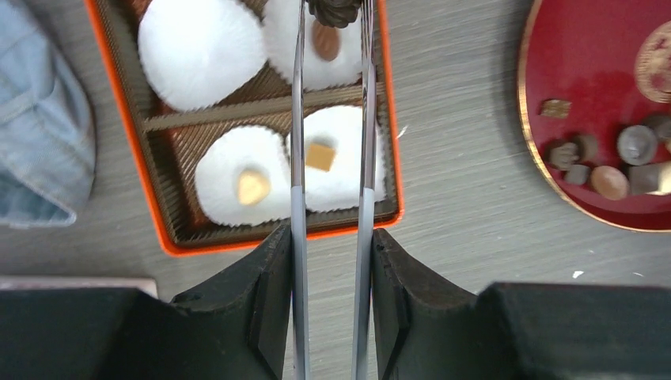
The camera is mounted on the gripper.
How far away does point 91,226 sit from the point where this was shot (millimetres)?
roughly 332 mm

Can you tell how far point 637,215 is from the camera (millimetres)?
roughly 328 mm

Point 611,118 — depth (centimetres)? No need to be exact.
roughly 31 cm

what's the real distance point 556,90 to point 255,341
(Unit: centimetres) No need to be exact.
roughly 34 cm

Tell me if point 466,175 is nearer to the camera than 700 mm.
yes

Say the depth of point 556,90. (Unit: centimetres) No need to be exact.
roughly 30 cm

